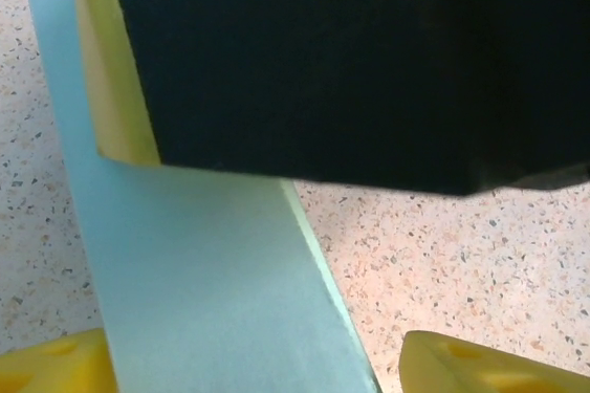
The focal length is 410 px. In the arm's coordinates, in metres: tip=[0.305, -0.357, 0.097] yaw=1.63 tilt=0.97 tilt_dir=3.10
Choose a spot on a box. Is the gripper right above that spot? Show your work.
Box: pixel (213, 296)
Going straight down, the gripper lands at: (260, 351)
Error right in the picture ≈ -0.012 m
Error up in the picture ≈ 0.006 m
Picture right, in the arm's axes = (cos(yaw), sin(yaw)) = (cos(1.63), sin(1.63)) = (-0.059, 0.998)
Picture up, in the arm's axes = (-sin(yaw), cos(yaw)) = (-0.998, -0.059)
Move = error right × picture right + error up × picture up = -0.012 × (-0.059, 0.998) + 0.006 × (-0.998, -0.059) = (-0.005, -0.012) m
Goal = tip + move = (0.305, -0.357) + (-0.005, -0.012) = (0.300, -0.369) m
Distance to move = √((-0.005)² + (-0.012)²) = 0.013 m
Lined up (within 0.02 m)? 0.013 < 0.02, so yes
